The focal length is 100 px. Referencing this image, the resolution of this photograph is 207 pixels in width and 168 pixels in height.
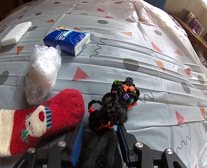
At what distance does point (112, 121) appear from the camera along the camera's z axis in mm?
92

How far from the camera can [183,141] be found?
0.389ft

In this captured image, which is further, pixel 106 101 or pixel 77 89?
pixel 77 89

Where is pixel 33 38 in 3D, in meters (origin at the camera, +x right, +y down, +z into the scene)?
(-0.162, -0.115, 0.190)

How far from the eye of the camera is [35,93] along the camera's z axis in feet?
0.367

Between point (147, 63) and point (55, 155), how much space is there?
0.203 metres

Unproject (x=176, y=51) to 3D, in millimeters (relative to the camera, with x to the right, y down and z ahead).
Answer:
(221, -107, 248)

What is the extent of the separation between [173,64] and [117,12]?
0.870ft

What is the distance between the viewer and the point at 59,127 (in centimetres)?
9.1

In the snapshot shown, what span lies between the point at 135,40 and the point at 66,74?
6.99 inches

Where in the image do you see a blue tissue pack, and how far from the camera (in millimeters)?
[67,38], 159 millimeters

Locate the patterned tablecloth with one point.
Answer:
[160, 81]

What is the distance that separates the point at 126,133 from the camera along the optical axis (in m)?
0.090

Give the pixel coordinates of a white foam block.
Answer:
(16,33)

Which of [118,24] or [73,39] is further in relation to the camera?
[118,24]

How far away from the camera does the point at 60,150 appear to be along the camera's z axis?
60 mm

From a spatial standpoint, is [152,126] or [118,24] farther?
[118,24]

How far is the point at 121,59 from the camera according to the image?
18.4 centimetres

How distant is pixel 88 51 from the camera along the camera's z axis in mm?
184

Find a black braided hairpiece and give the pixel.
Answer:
[114,104]

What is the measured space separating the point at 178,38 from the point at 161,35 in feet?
0.204
